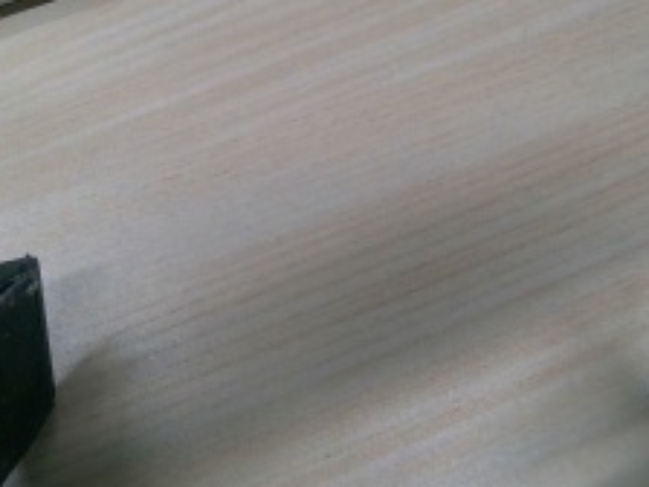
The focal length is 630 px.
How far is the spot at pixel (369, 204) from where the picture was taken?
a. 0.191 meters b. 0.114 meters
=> b.
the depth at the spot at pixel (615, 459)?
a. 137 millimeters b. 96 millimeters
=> b.
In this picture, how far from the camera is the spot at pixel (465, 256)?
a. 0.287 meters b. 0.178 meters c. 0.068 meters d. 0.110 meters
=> d.
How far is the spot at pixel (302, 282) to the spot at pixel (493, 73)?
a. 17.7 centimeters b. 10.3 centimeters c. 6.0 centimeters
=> c.
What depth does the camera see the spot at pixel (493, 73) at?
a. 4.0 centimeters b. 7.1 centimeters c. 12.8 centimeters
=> c.
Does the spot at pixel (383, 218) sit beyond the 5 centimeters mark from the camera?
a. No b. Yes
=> b.
